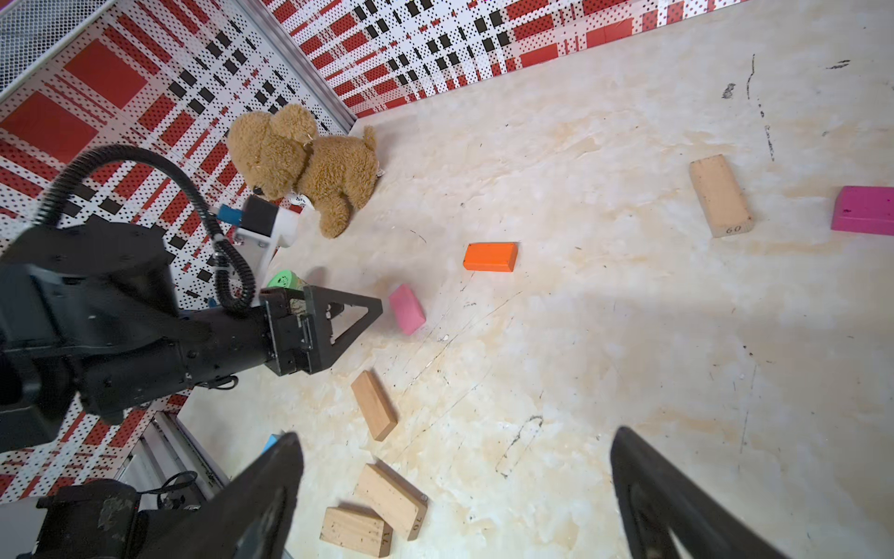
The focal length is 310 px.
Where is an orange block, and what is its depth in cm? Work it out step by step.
Pixel: (489, 257)
Edges: (465, 257), (516, 257)
Size in the image = 516 - 465 = 51 px
True size ≈ 6.2 cm
Distance = focal length * true size / size in the image = 310 * 6.2 / 51 = 37.7 cm
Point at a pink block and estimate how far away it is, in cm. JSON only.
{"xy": [405, 303], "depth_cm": 40.3}
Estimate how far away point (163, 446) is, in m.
0.526
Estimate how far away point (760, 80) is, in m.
0.321
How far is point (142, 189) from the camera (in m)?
0.555
